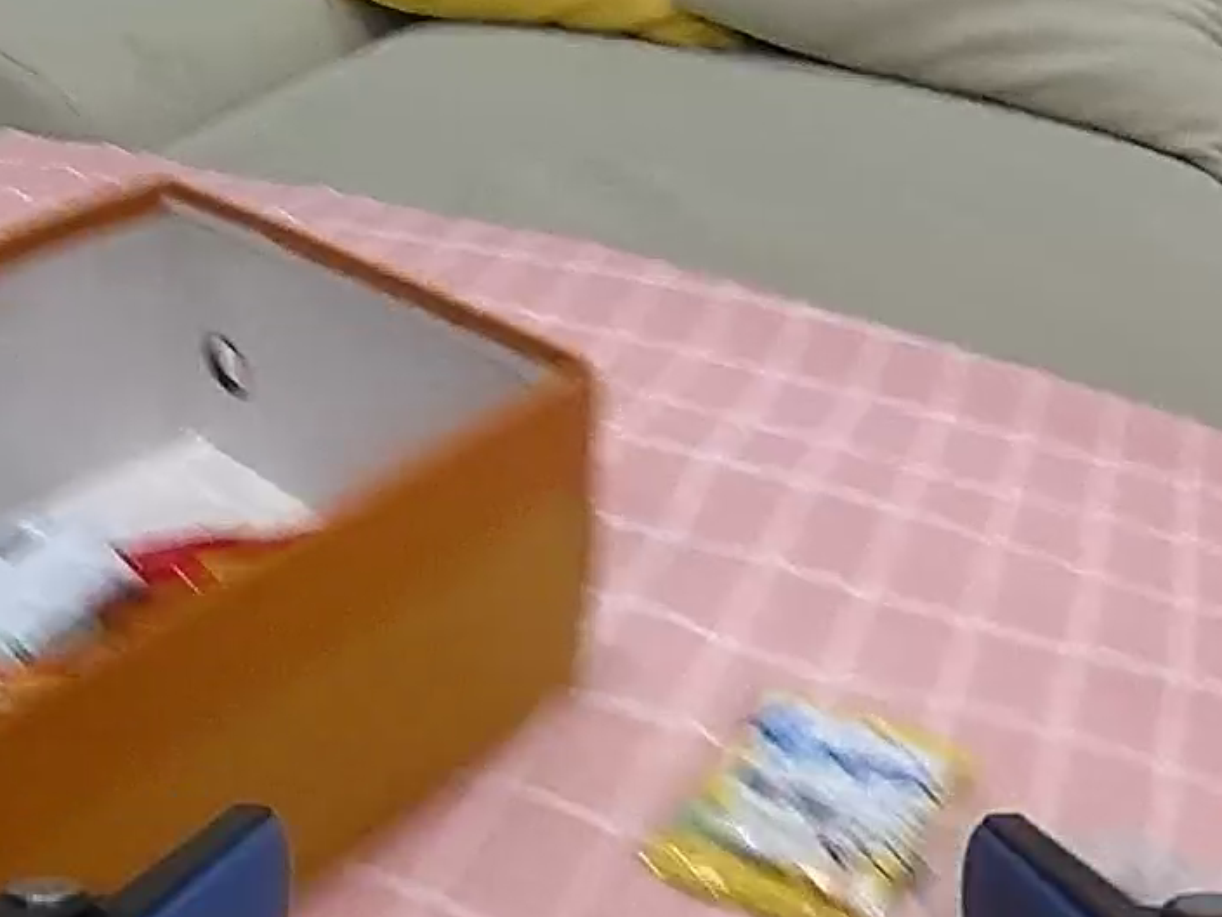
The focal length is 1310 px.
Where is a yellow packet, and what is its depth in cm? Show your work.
Position in the image: (808, 804)
Edge pixels: (707, 773), (922, 866)
Size in the image = √((922 - 707)² + (866 - 773)²) = 234 px
Actual size ≈ 6.7 cm
Depth = focal length × actual size / size in the image = 1310 × 6.7 / 234 = 37.5 cm
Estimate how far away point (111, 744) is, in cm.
25.2
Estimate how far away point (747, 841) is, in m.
0.349
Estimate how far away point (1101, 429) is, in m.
0.556
